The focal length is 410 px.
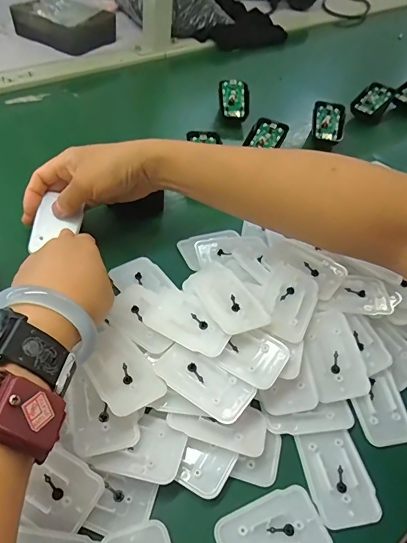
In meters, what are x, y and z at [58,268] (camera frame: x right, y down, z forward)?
(-0.098, -0.002, 0.271)

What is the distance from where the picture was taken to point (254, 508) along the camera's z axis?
26.8 cm

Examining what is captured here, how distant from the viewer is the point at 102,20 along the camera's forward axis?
2.365ft

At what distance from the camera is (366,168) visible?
0.29 metres

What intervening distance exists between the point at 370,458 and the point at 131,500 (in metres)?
0.17

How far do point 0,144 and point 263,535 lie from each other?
66.2cm

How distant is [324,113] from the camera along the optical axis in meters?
0.60

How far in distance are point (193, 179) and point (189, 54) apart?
0.52 m

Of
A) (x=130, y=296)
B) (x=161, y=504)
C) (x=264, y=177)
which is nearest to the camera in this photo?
(x=161, y=504)

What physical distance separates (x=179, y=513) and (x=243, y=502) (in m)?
0.04

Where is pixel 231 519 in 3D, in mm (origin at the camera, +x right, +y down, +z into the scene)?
(18, 159, 262)

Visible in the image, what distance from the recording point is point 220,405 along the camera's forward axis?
0.913 feet

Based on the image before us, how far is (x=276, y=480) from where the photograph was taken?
11.13 inches

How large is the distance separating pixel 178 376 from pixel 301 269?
0.15m

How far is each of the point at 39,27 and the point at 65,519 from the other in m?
0.76

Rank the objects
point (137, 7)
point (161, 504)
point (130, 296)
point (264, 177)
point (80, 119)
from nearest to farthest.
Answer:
1. point (161, 504)
2. point (264, 177)
3. point (130, 296)
4. point (80, 119)
5. point (137, 7)

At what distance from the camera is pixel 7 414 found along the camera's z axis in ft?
0.56

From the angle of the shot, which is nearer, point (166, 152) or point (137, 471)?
point (137, 471)

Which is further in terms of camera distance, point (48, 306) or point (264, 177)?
point (264, 177)

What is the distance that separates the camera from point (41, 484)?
0.24 metres

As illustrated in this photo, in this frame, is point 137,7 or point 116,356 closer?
point 116,356

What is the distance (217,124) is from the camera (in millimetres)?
619

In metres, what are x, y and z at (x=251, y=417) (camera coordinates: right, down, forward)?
(0.035, 0.107, 0.301)
